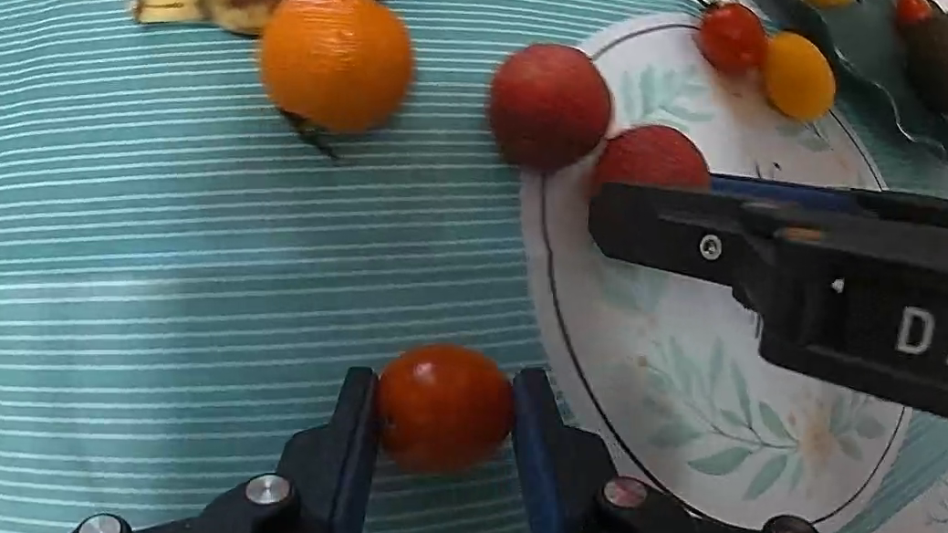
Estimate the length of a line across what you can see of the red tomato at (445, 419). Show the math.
True size ~ 2.7 cm
Opposite edges: (445, 344), (445, 472)
Size in the image = 472 - 344 = 128 px
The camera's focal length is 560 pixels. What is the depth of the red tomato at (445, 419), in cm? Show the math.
Depth = focal length * true size / size in the image = 560 * 2.7 / 128 = 11.8 cm
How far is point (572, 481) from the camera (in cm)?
8.2
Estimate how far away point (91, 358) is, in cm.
11.6
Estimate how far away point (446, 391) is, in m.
0.108
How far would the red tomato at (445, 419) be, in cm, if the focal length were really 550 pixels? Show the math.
Depth = focal length * true size / size in the image = 550 * 2.7 / 128 = 11.6 cm
